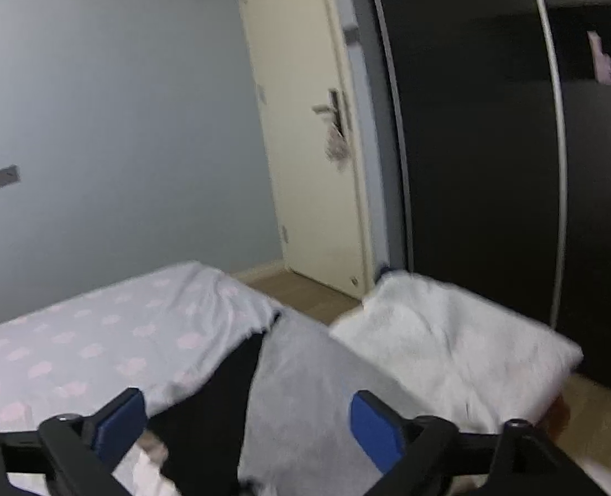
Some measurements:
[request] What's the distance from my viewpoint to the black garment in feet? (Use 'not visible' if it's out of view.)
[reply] 1
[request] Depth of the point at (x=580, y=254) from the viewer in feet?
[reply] 4
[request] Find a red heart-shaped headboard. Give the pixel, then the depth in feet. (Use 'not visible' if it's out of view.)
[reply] not visible
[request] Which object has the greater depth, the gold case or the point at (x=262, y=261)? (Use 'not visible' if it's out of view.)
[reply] not visible
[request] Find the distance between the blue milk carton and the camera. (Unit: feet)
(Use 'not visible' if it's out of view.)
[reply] not visible
